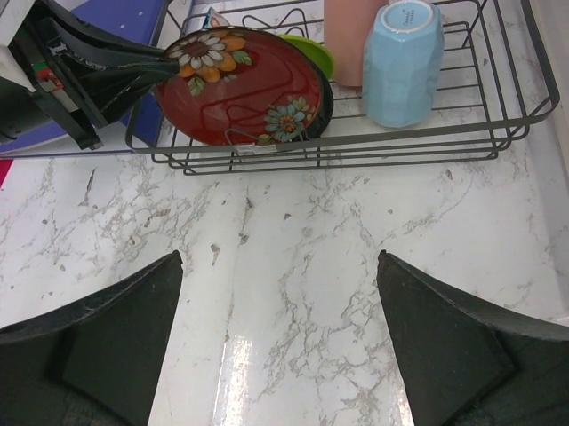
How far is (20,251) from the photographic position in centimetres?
47.7

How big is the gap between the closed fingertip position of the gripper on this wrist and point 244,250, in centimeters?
26.4

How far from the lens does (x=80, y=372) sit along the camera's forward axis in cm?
7.5

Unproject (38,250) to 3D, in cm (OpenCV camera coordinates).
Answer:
(-33.4, 5.0, 47.0)

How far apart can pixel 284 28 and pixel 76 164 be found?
0.38 meters

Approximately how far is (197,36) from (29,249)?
391mm

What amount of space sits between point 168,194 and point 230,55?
0.734 feet

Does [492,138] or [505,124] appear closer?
[505,124]

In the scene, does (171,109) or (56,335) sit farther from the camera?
(171,109)

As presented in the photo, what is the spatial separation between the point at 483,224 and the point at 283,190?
8.85 inches

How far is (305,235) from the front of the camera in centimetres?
40.1

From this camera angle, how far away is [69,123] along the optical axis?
0.788 feet

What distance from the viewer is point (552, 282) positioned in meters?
0.33

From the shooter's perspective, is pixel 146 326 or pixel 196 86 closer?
pixel 146 326

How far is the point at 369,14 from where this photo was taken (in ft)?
1.18

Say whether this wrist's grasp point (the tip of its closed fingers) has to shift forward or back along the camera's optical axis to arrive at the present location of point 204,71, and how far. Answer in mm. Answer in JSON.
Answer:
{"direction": "forward", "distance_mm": 164}

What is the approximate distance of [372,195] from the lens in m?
0.40

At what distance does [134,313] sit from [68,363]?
0.103ft

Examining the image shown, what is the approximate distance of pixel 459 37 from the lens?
461mm

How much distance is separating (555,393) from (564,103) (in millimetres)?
382

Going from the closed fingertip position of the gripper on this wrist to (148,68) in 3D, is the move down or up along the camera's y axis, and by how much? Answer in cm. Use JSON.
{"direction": "up", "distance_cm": 13.6}

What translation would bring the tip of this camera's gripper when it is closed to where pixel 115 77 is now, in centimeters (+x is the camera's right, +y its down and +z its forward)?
(-12.2, -12.2, 10.6)

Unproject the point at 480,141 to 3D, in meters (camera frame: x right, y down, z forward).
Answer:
(0.218, -0.080, 0.381)

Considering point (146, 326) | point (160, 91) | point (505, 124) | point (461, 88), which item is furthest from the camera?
point (461, 88)

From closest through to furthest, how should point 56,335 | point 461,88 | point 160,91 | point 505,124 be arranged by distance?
1. point 56,335
2. point 505,124
3. point 160,91
4. point 461,88

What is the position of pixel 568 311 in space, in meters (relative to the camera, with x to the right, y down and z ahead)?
(0.264, 0.090, 0.318)

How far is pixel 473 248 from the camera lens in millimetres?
357
